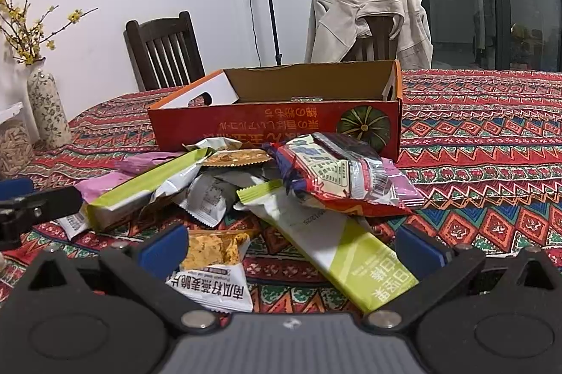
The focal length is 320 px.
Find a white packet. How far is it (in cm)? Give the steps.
Pixel: (210, 196)
Endpoints: (192, 216), (221, 180)
Apparent size = √((221 - 192)² + (216 - 180)²) = 46 px
Actual size ≈ 4.3 cm
Distance = focal length · actual size / apparent size = 320 · 4.3 / 46 = 29.9 cm
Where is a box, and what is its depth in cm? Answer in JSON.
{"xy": [329, 88], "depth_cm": 55.2}
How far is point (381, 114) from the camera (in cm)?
31.6
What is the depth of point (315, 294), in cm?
19.6
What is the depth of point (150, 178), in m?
0.287
